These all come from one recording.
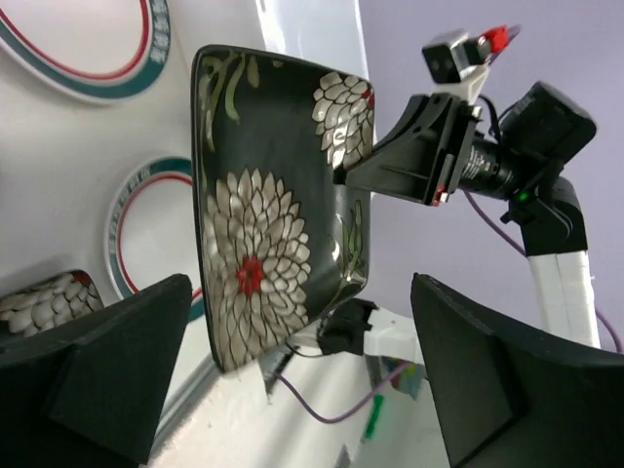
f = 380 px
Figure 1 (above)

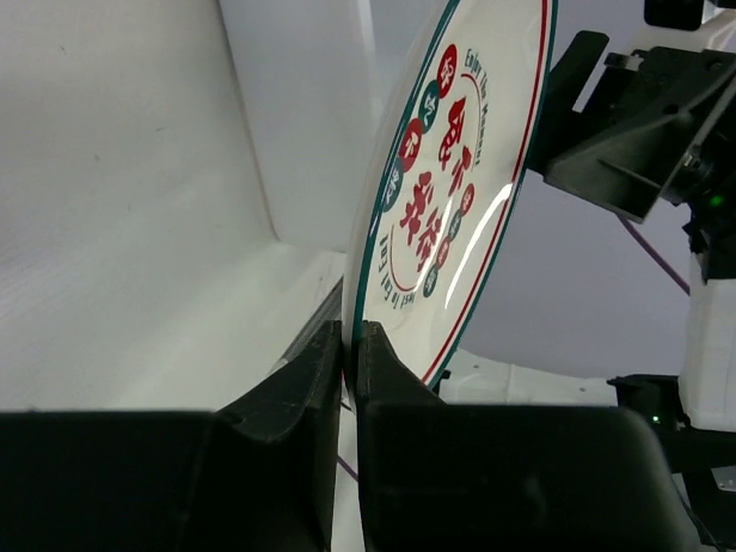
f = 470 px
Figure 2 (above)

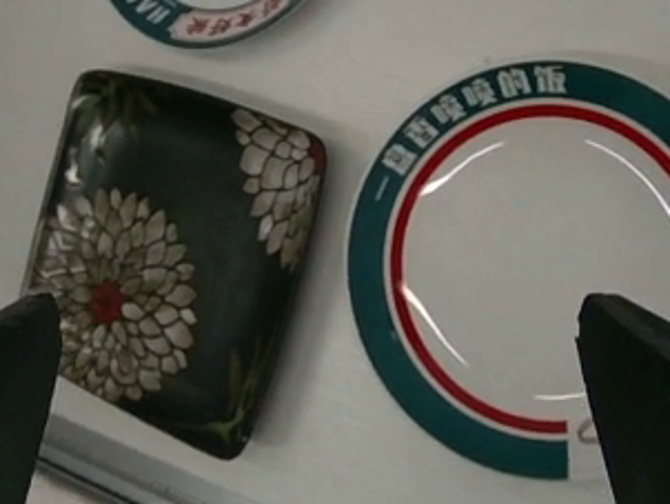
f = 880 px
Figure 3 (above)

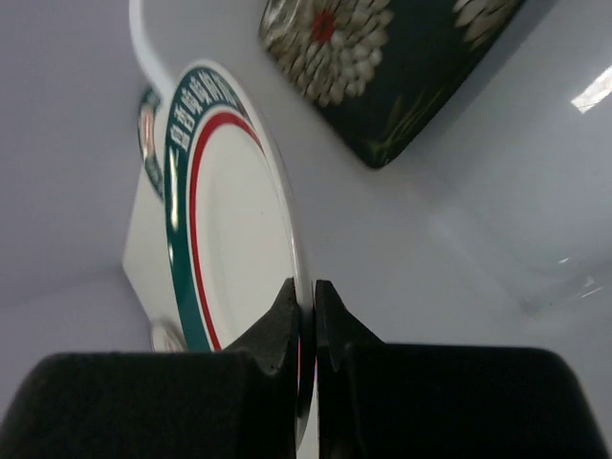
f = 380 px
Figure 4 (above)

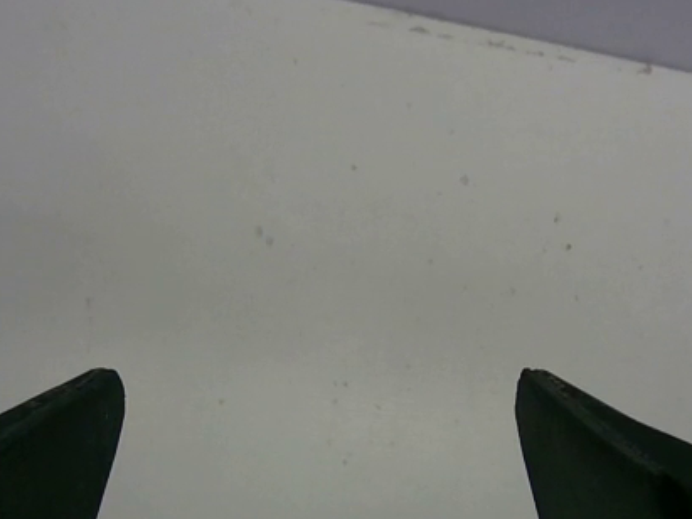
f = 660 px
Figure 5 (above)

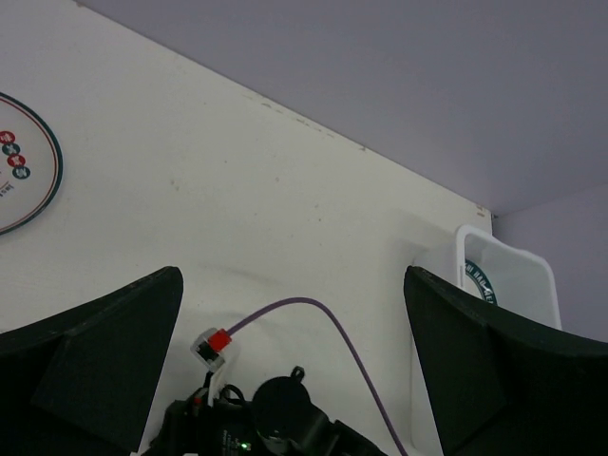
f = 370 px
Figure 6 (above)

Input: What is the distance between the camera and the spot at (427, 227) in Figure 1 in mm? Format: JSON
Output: {"answer_mm": 824}
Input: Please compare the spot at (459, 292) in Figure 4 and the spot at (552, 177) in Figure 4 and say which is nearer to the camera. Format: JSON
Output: {"answer": "spot at (552, 177) in Figure 4"}
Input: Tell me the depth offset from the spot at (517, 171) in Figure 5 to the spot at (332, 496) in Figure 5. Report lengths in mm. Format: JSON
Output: {"answer_mm": -119}
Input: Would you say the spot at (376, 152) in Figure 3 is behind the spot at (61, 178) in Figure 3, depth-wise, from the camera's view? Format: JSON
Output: {"answer": false}
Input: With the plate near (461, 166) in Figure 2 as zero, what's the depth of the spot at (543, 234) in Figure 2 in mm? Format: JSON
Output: {"answer_mm": 549}
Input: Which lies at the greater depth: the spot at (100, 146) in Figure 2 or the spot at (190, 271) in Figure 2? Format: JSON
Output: {"answer": "spot at (190, 271) in Figure 2"}
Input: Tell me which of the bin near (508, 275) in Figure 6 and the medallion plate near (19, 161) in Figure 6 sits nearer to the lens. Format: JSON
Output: {"answer": "medallion plate"}
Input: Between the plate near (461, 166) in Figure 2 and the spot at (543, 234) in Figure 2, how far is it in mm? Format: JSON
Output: {"answer_mm": 601}
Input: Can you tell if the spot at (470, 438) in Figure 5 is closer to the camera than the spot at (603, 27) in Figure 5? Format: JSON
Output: {"answer": true}
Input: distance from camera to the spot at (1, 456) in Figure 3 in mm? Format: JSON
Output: {"answer_mm": 126}
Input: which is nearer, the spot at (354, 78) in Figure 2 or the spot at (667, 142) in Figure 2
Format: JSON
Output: {"answer": "spot at (667, 142) in Figure 2"}
